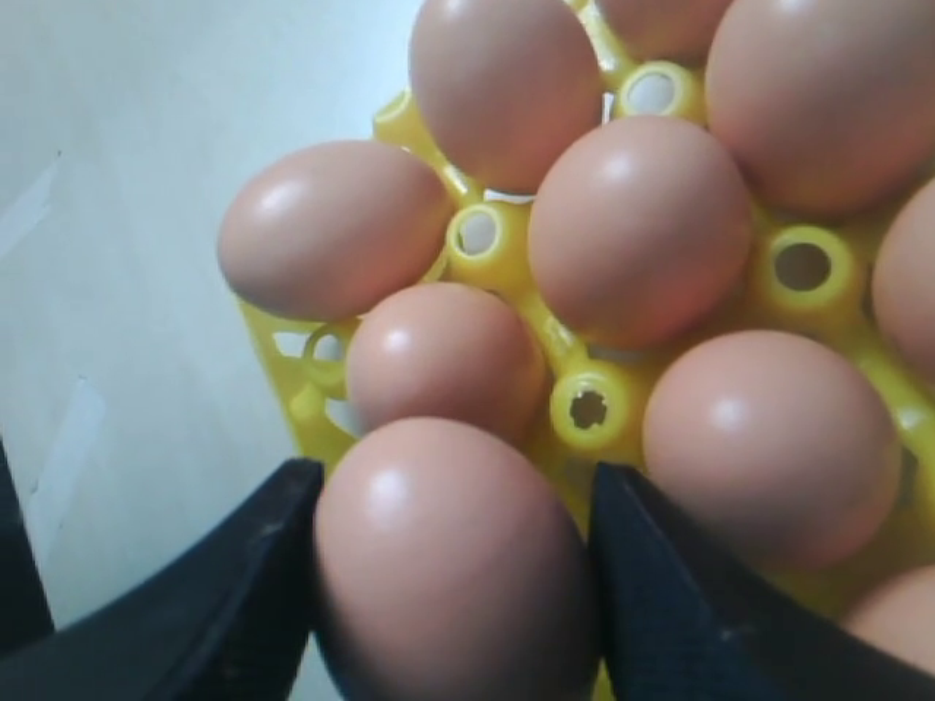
### The brown egg at 452,568 — depth?
Approx. 9.1 cm.

### Does the tray lattice at 592,408 lie closer than 3 cm to the tips of the claw? True or false?
False.

